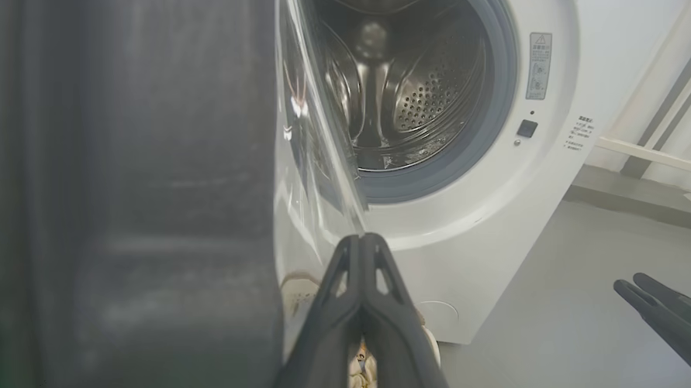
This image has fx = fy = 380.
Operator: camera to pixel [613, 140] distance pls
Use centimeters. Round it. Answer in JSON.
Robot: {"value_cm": 119}
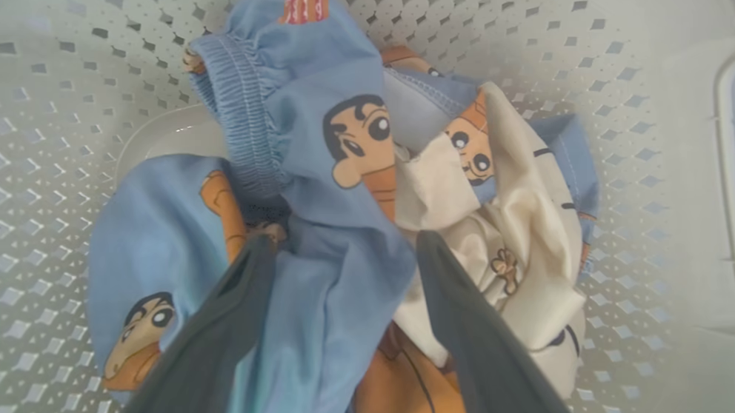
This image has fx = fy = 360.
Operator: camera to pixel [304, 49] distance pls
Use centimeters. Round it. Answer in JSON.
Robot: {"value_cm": 10}
